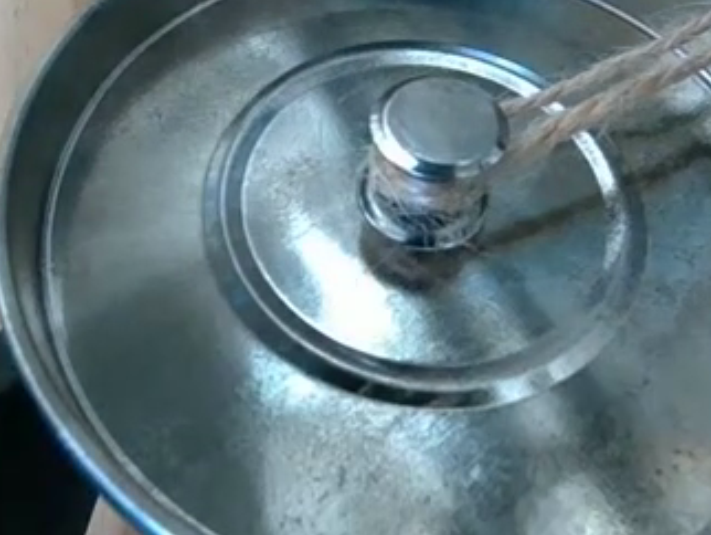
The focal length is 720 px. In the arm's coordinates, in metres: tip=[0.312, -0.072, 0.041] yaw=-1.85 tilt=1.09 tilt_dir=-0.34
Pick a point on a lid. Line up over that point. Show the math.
Lid: pixel (411, 372)
Where the gripper would land: (391, 326)
Offset right in the image ≈ -0.003 m
Offset up in the image ≈ -0.022 m
Image right, in the arm's axes = (cos(yaw), sin(yaw)) = (cos(-1.85), sin(-1.85)) = (-0.276, -0.961)
Image up, in the arm's axes = (-sin(yaw), cos(yaw)) = (0.961, -0.276)
Move = offset right * image right + offset up * image up = -0.003 * (-0.276, -0.961) + (-0.022) * (0.961, -0.276) = (-0.020, 0.009) m
Goal = tip + move = (0.312, -0.072) + (-0.020, 0.009) = (0.292, -0.063) m
Distance to move = sqrt((-0.020)^2 + 0.009^2) = 0.022 m
Lined up before moving (within 0.02 m)? 0.022 >= 0.02, so no
